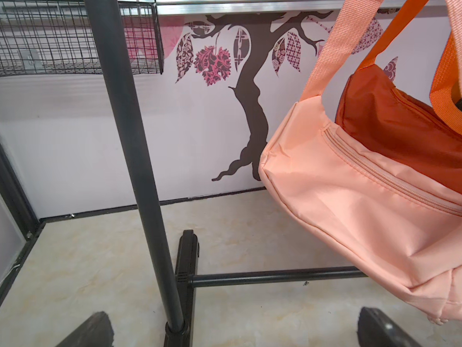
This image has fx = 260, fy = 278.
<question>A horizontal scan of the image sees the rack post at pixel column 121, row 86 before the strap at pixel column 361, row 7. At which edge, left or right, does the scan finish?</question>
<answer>right</answer>
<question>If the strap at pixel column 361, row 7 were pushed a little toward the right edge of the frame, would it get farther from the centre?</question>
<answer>yes</answer>
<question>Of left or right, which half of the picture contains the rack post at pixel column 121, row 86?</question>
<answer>left</answer>
